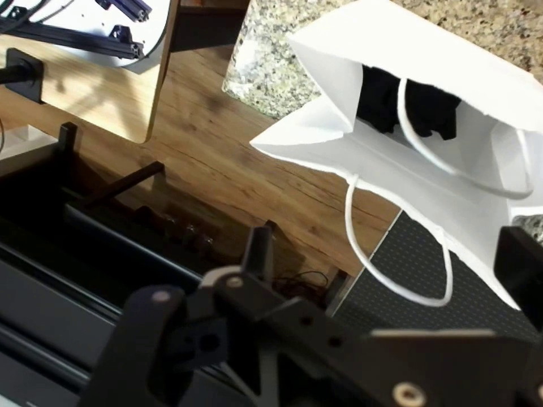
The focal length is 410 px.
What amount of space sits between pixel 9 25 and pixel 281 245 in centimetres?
122.1

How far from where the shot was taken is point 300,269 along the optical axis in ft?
5.91

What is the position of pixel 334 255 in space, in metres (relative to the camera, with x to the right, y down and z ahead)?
(0.265, 0.219, 1.717)

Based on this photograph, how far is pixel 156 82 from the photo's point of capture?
0.78 m

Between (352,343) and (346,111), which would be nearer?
(352,343)

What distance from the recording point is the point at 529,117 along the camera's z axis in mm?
244

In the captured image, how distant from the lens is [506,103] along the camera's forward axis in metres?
0.25

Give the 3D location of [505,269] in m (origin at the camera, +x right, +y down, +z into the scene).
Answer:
(0.086, 0.025, 0.145)

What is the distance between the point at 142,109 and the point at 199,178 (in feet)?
3.21

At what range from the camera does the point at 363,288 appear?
1731 mm

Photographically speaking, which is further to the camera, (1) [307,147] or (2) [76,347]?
(2) [76,347]

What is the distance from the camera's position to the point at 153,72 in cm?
76.8

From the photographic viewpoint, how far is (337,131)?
280 mm

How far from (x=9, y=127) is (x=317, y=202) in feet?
4.75

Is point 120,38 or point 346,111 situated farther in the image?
point 120,38

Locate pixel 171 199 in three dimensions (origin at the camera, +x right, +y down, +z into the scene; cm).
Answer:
(-43.4, -1.9, 187.1)

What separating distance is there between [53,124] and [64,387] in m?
1.19

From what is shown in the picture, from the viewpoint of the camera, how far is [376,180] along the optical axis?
296 millimetres

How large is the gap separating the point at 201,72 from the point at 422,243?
3.496 ft

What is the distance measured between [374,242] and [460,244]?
1.39 meters

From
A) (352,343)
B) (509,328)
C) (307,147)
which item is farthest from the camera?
(509,328)

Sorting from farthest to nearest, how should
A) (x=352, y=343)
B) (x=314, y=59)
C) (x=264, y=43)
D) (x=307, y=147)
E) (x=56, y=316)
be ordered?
1. (x=56, y=316)
2. (x=264, y=43)
3. (x=307, y=147)
4. (x=314, y=59)
5. (x=352, y=343)

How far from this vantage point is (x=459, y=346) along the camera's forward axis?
89mm
